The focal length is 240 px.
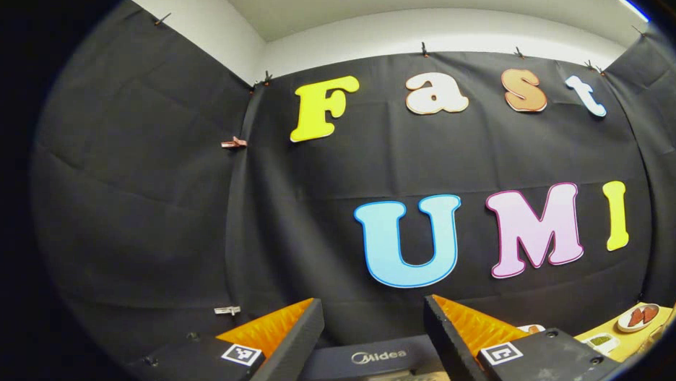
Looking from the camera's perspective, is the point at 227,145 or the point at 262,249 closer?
the point at 262,249

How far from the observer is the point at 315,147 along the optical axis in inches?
33.66

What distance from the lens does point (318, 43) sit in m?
1.08

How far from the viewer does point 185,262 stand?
0.61 meters

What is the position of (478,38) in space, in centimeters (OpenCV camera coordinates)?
(62.5, -83.9, 71.3)

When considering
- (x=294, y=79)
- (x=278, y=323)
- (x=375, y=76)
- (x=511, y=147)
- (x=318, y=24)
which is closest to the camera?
(x=278, y=323)

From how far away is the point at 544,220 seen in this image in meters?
0.49

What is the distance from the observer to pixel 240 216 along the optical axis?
33.28 inches

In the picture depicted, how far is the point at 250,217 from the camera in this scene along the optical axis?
85.3cm

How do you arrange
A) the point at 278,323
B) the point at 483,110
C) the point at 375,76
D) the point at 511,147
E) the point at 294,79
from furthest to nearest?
the point at 294,79 > the point at 375,76 > the point at 483,110 > the point at 511,147 > the point at 278,323

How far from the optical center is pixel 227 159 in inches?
35.17

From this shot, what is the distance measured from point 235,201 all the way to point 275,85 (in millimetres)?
693

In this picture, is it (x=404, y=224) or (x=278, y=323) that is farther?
(x=404, y=224)

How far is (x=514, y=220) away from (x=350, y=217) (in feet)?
1.70

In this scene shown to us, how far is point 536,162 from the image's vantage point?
0.53 m

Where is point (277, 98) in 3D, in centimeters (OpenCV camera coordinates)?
(-31.1, -50.6, 103.0)

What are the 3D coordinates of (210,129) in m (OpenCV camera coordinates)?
(-0.533, -0.277, 0.816)

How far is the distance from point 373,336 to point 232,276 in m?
0.55

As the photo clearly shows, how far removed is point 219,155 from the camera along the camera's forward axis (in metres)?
0.86

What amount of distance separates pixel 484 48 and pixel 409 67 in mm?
389

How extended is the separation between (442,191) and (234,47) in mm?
1398

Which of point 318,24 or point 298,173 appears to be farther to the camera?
point 318,24

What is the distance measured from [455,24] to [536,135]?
821 millimetres
